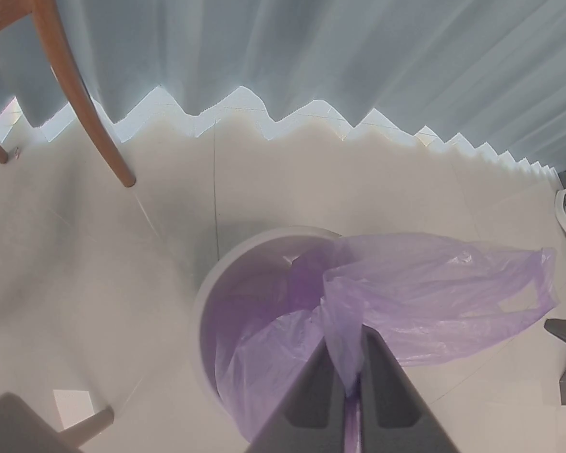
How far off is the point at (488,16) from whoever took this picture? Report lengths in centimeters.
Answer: 28.1 cm.
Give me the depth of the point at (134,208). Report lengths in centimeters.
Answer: 46.2 cm.
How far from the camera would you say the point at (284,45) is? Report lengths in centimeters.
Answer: 38.0 cm.
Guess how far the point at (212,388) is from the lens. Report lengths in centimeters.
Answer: 19.8 cm.
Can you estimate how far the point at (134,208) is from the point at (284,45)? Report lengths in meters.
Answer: 0.407 m.
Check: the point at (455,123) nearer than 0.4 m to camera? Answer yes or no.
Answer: No.
